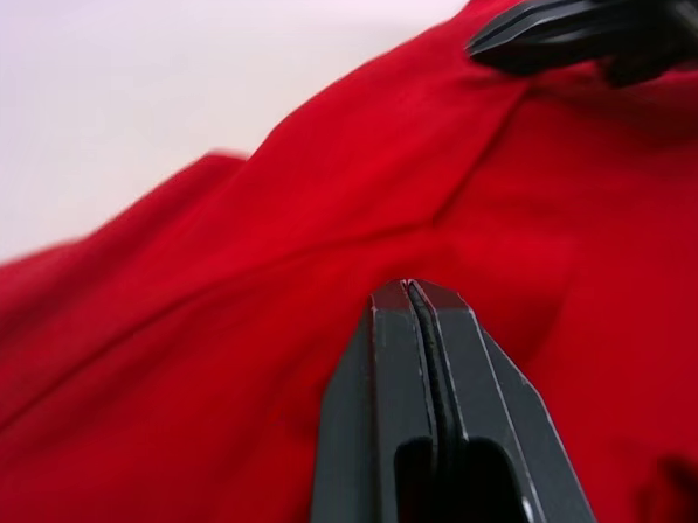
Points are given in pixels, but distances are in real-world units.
1. Estimate the distance that separates point 651,58 and point 78,416. Round it. Answer in a sentence.
The actual distance between point 651,58 and point 78,416 is close to 9 inches.
2. Estimate, in the real 3D scene, the distance from point 77,412 to point 322,293. Round it. Answer in a sentence.
distance from point 77,412 to point 322,293 is roughly 2 inches
3. What is the depth value of point 43,383? Round it. Answer in a sentence.
In this image, the depth of point 43,383 is roughly 4 inches.
4. How long would a straight line from point 330,246 to point 43,383 be? Round it. Answer in a sentence.
In the real scene, point 330,246 and point 43,383 are separated by 3 inches, point to point.
